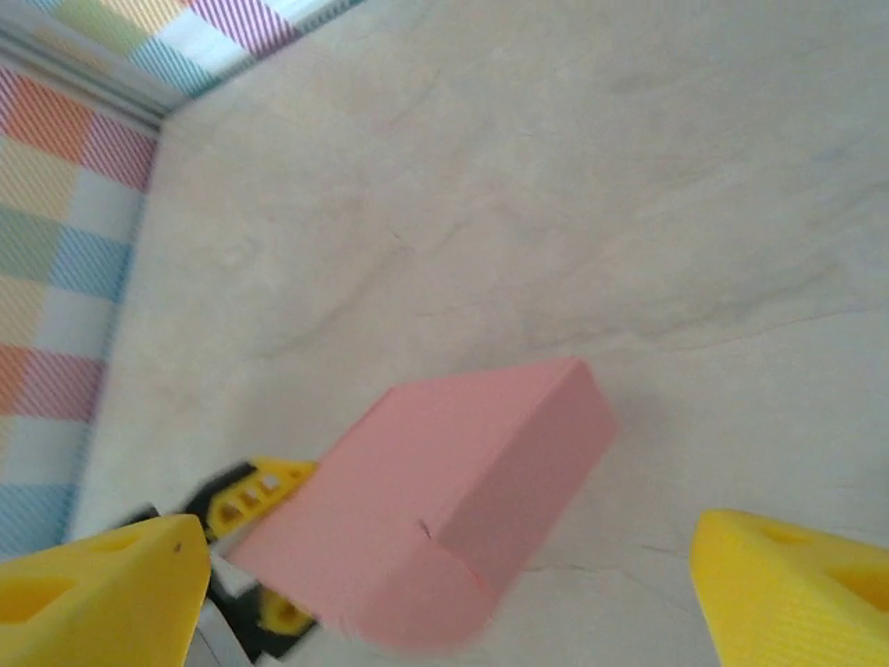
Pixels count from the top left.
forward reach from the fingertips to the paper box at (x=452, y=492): 82 mm
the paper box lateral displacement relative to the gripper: right: 3 mm
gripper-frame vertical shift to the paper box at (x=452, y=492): down: 63 mm
